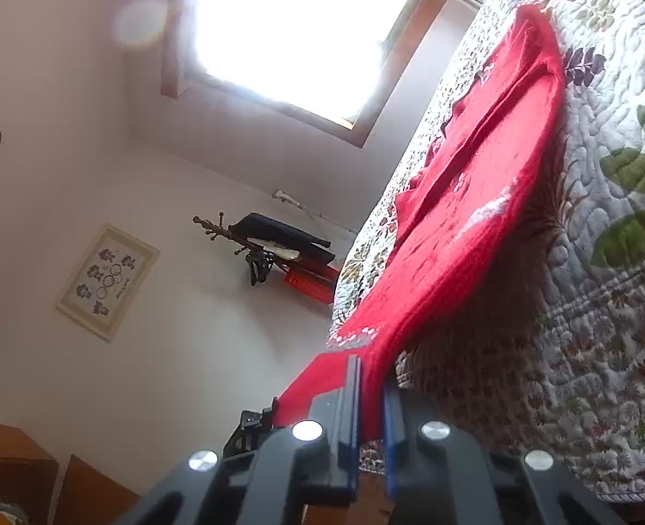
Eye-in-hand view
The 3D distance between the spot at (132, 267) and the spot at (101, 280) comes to 0.33 m.
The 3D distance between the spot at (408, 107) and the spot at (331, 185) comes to 1.08 m.
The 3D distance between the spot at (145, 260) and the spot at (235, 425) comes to 1.61 m.
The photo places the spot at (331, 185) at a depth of 3.05 m.
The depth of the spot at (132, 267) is 2.65 m.
